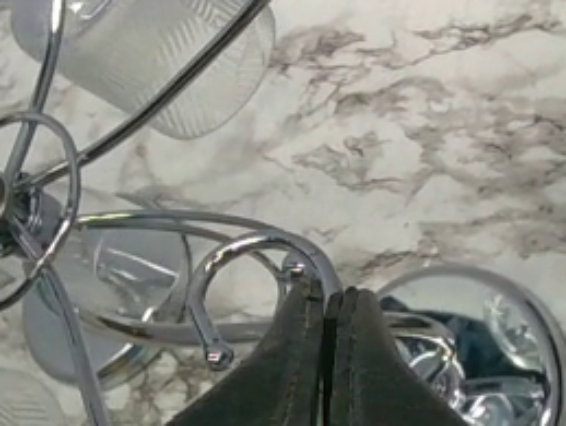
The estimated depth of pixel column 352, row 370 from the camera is 4.1 inches.
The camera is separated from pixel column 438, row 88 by 22.2 inches.
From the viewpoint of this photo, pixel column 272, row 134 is 24.7 inches away.
